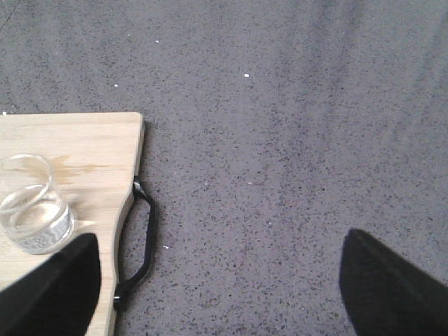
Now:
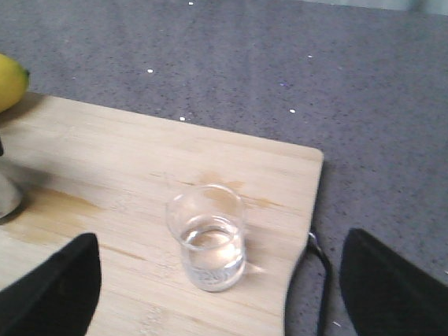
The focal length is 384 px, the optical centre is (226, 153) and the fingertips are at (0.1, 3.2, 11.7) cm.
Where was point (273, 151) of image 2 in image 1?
[95, 122]
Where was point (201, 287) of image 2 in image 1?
[33, 253]
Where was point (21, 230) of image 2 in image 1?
out of view
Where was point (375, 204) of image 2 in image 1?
[191, 146]
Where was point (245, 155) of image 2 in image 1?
[68, 131]
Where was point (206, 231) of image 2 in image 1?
[30, 203]
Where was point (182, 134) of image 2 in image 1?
[1, 126]
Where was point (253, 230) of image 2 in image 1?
[81, 192]
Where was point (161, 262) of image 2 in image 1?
out of view
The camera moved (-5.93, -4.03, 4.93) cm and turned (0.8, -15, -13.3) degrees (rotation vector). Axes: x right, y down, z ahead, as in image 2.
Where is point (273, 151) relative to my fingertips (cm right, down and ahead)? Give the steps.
In image 1: (95, 122)
Lens distortion: small
Corrected for the turn = (95, 122) rotated by (-0.8, 15, 13.3) degrees = (209, 112)
Disparity in x = 209 - 273 = -64 px
Pixels from centre = 209 - 226 = -17 px
Depth = (focal length · move right - pixels from centre · move ahead) / disparity = (384 · (-5.93) - (-17) · 4.93) / (-64) = (-2277.12 - (-83.81)) / (-64) = -2193.31 / (-64) = 34.3 cm
Right of the camera = (x - centre x) · depth / focal length = (273 - 226) · 34.3 / 384 = 4.2 cm
Down from the camera = (y - centre y) · depth / focal length = (151 - 153) · 34.3 / 384 = -0.2 cm
Offset = (right, down, depth) - fingertips = (4.2, -0.2, 34.3) - (0.1, 3.2, 11.7) = (4.1, -3.4, 22.6) cm
Would closing now pinch that exact spot? no
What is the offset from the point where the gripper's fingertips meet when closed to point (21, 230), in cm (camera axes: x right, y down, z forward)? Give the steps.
In image 1: out of view, so can't triangulate
Depth ≈ 30.5 cm
Right of the camera ≈ -16.1 cm
Down from the camera ≈ 6.0 cm
Offset = (right, down, depth) - fingertips = (-16.1, 6.0, 30.5) - (0.1, 3.2, 11.7) = (-16.2, 2.8, 18.8) cm
Would closing now pinch that exact spot? no
